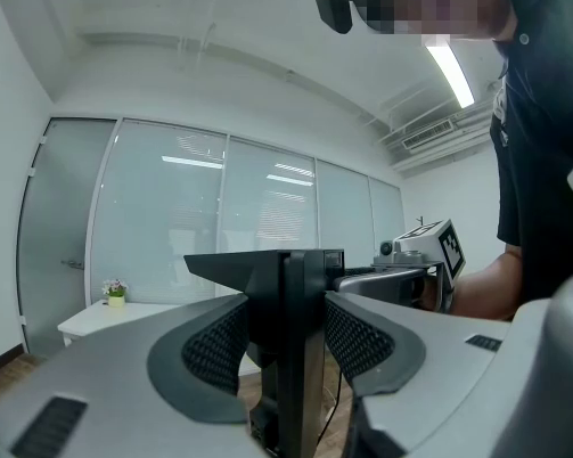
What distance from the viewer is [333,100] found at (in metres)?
2.273

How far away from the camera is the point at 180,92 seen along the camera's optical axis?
1.317 meters

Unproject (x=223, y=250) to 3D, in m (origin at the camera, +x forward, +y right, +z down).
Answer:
(1.456, -0.546, 0.191)

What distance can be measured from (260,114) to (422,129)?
2.692 meters

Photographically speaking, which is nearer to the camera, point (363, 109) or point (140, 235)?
point (140, 235)

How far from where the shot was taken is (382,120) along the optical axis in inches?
93.38

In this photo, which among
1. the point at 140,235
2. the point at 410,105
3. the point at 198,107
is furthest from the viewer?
the point at 410,105

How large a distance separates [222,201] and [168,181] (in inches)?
20.56

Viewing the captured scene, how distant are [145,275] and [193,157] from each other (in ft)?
3.649

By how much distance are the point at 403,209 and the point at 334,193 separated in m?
1.859

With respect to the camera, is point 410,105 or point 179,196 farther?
point 410,105

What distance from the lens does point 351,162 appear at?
2343 millimetres

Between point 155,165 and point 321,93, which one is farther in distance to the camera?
point 321,93

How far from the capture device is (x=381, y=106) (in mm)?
2100

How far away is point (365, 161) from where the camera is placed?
251.3 cm

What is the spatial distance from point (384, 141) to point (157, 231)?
3883 millimetres

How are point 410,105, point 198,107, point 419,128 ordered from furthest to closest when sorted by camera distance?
point 419,128 → point 410,105 → point 198,107

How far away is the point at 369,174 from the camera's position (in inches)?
99.22

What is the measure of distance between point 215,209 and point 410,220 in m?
3.237

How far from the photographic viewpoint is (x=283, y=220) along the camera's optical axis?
68.92 inches

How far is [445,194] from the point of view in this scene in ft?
7.429

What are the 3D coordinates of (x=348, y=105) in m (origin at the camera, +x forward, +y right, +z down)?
(2.337, 1.042, -2.042)

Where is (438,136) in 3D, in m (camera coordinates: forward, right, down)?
(2.030, 2.524, -1.461)
